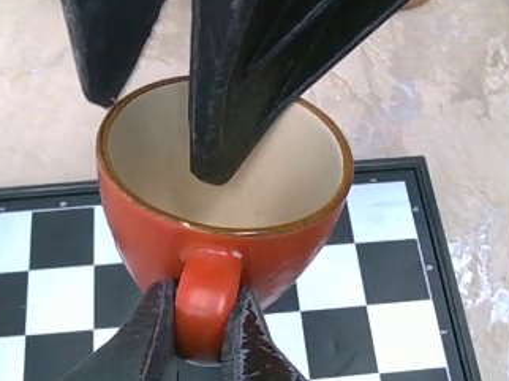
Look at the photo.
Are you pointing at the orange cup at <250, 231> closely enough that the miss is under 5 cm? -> Yep
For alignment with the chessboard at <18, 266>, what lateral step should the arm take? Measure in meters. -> 0.110 m to the left
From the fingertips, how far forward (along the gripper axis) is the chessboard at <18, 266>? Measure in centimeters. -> 11.7 cm
